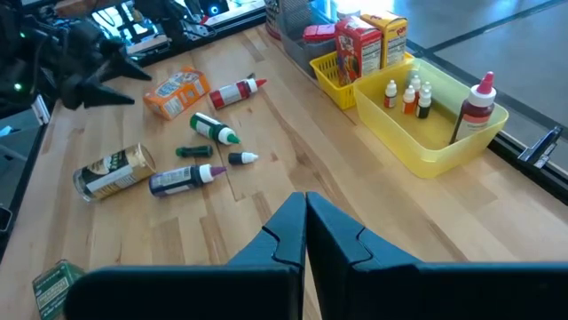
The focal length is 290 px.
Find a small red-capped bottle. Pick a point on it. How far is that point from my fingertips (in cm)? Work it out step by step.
Where the fingertips would meet: at (309, 207), depth ≈ 10.9 cm
Small red-capped bottle: at (477, 106), depth ≈ 34.8 cm
Ahead = object depth - fingertip depth = 34.8 - 10.9 = 23.9 cm
Right of the fingertips ≈ 22.9 cm
Down from the fingertips ≈ -8.2 cm
Total distance = √(ahead² + right² + down²) = √(23.9² + 22.9² + (-8.2)²) = 34.1 cm
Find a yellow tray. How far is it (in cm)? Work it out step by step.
Location: (429, 139)
Opposite edges: (386, 68), (474, 156)
Size in pixels = √((474 - 386)² + (156 - 68)²) = 124 px
True size ≈ 18.9 cm
Depth = focal length · true size / size in pixels = 290 · 18.9 / 124 = 44.2 cm
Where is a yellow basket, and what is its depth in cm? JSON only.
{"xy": [324, 65], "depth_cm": 54.3}
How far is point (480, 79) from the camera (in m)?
1.76
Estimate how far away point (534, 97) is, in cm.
158.5
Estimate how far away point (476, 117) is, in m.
0.36
